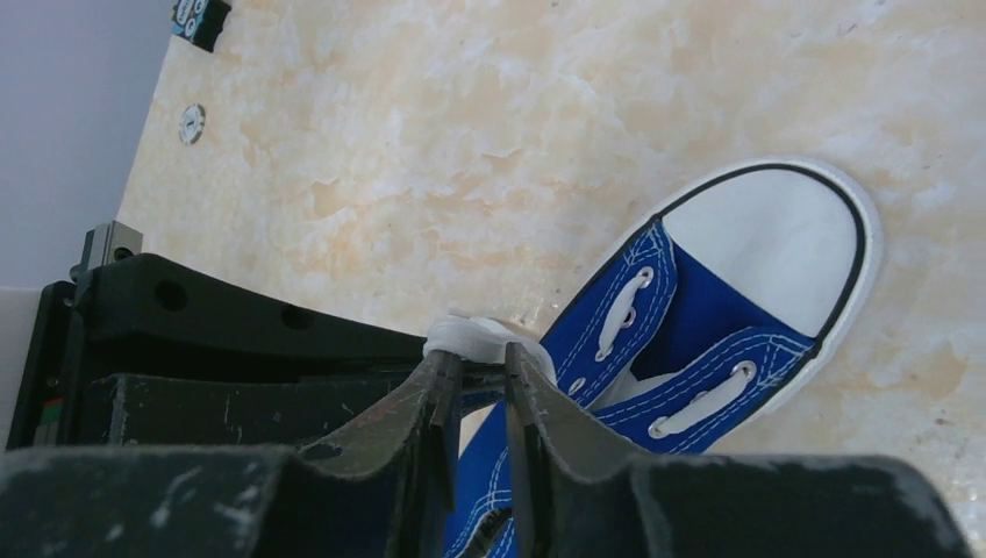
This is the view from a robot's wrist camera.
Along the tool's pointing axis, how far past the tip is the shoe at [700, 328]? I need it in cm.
2.4 cm.
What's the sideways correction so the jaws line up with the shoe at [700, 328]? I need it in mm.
79 mm to the right.
